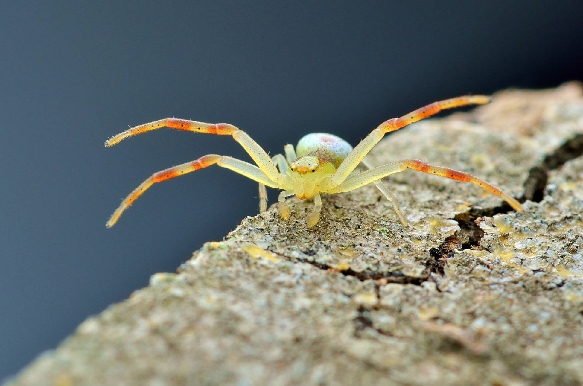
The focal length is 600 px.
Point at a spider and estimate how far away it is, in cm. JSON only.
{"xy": [309, 162], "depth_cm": 2.3}
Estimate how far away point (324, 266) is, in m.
0.019
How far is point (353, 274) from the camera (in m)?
0.019
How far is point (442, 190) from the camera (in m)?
0.025
